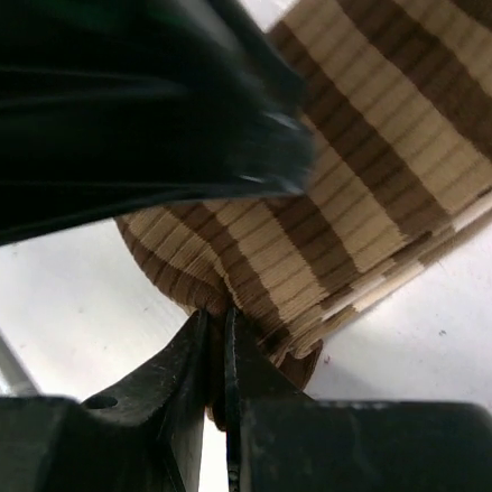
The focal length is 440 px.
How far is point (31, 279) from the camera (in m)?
0.214
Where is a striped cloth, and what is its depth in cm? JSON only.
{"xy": [441, 114], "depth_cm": 10.8}
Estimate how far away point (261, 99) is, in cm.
7.3
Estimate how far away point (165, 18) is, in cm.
6.1
